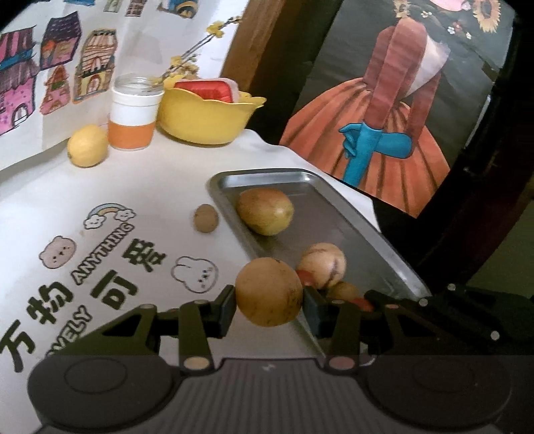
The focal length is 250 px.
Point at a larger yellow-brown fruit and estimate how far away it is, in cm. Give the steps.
Position in the image: (266, 210)
Opposite edges: (246, 190), (284, 228)
Size in pixels = sqrt((284 - 246)^2 + (228 - 190)^2) = 54 px
Physical size: about 5.9 cm
Distance from the camera = focal length * physical size / size in pixels = 250 * 5.9 / 54 = 27.3 cm
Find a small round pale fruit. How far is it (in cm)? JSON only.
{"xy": [267, 285], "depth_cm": 14.3}
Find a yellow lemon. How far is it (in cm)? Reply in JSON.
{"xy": [87, 144], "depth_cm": 22.9}
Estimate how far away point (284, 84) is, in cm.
65.4
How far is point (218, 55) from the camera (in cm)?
45.3
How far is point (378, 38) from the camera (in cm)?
51.4
